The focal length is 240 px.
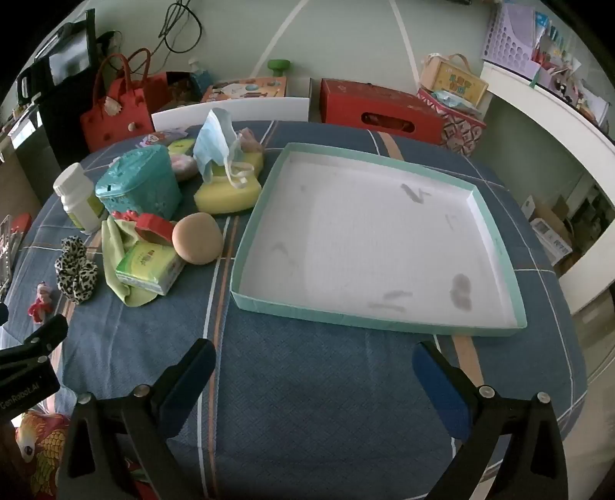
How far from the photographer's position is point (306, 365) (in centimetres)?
16.9

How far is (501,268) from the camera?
22.2 cm

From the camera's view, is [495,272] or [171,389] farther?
[495,272]

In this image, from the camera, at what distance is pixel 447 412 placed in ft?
0.217

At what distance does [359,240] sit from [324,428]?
7.02 inches

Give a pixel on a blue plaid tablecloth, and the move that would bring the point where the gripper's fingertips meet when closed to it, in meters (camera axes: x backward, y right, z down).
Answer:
[308, 384], offset (-0.031, -0.003, 0.047)

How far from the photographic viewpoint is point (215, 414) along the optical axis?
140 millimetres

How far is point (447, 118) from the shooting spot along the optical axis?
510 mm

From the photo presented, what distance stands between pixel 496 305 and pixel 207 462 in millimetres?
316

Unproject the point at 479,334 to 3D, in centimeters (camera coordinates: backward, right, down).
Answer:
(-17.9, 16.1, 6.0)

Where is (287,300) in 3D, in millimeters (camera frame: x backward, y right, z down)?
(-198, -20, 24)

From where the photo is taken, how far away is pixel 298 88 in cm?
60.9

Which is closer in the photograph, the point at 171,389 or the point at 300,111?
the point at 171,389

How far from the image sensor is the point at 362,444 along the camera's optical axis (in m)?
0.135

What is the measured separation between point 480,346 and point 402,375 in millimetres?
96

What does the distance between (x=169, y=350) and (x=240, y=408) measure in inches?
3.01

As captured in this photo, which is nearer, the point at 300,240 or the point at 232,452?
the point at 232,452

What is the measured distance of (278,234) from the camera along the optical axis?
235 mm

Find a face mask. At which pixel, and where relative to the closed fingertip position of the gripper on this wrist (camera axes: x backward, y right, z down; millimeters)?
(216, 144), offset (-96, -108, -181)

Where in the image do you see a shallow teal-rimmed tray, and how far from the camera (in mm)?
[492, 228], 244 mm
